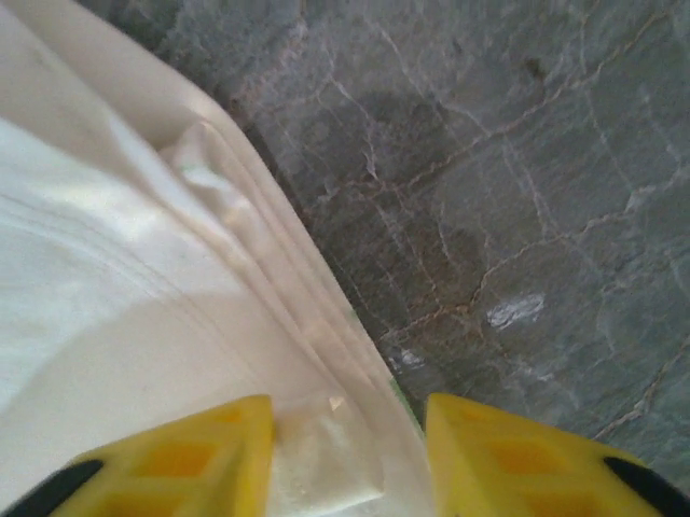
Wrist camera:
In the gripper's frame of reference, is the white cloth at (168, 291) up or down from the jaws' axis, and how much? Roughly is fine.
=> 20 millimetres up
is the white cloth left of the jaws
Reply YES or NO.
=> YES
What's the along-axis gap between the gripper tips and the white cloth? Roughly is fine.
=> approximately 20 millimetres
